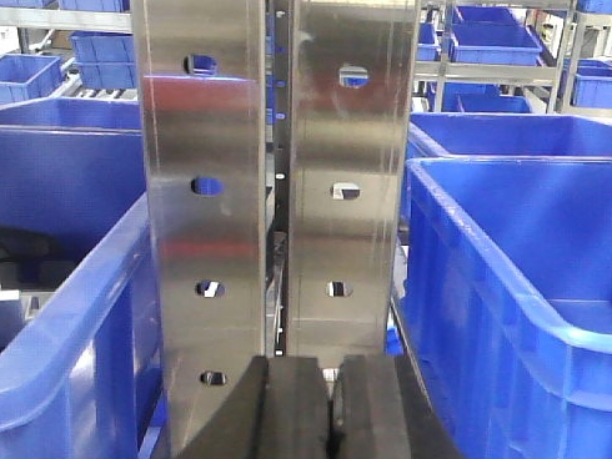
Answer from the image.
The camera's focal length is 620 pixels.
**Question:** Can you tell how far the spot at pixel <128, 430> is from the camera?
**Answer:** 34.8 cm

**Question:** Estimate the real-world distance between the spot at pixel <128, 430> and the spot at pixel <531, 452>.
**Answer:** 21.4 cm

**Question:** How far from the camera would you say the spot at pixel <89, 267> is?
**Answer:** 28.4 cm

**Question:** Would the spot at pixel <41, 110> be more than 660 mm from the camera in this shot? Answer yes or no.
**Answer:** yes

